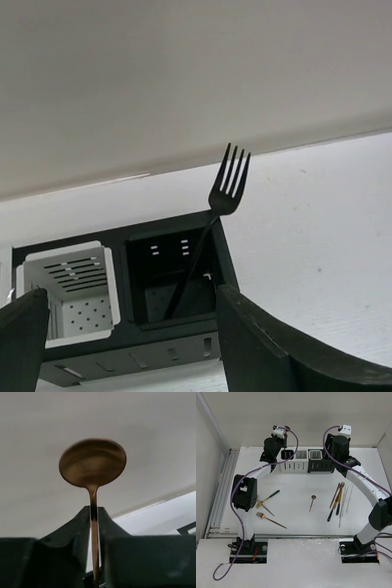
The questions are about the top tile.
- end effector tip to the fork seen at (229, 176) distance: 196 millimetres
